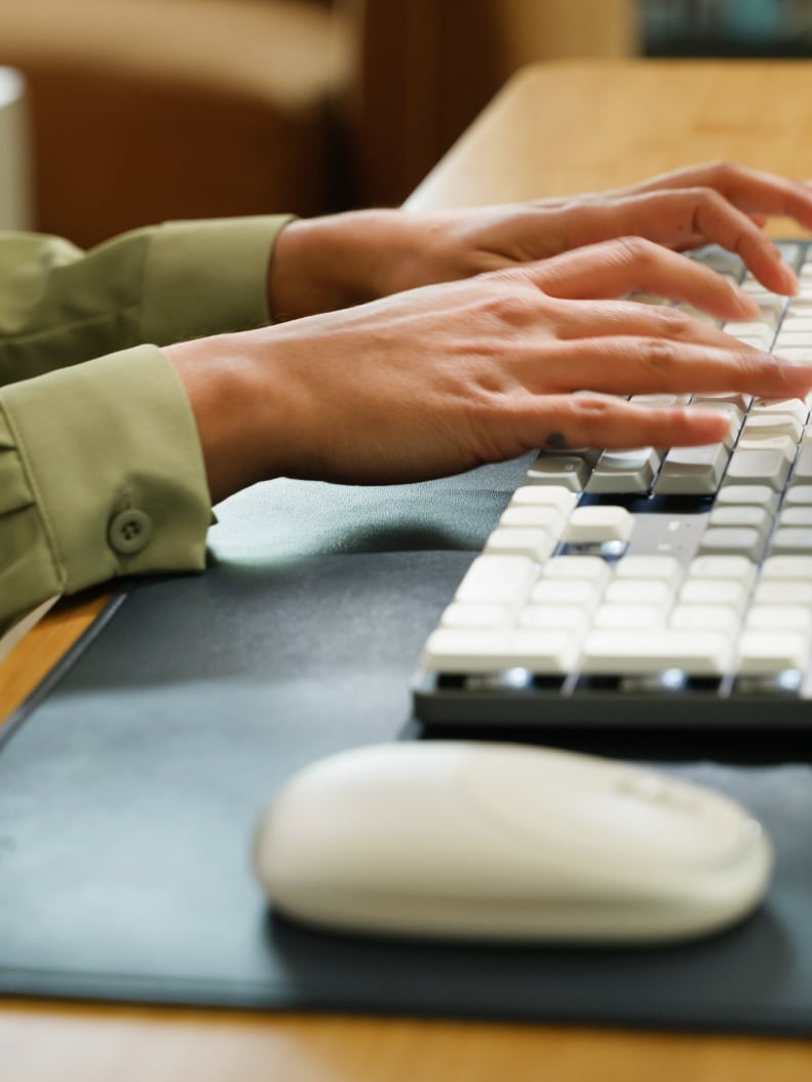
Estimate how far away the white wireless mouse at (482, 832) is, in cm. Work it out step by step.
Edge pixels: (252, 842), (773, 845)
Real size: about 10.5 cm
Size in the image = sqrt((773 - 252)^2 + (845 - 842)^2) = 521 px
Focal length: about 1900 px
Distance = focal length * real size / size in the image = 1900 * 10.5 / 521 = 38.3 cm
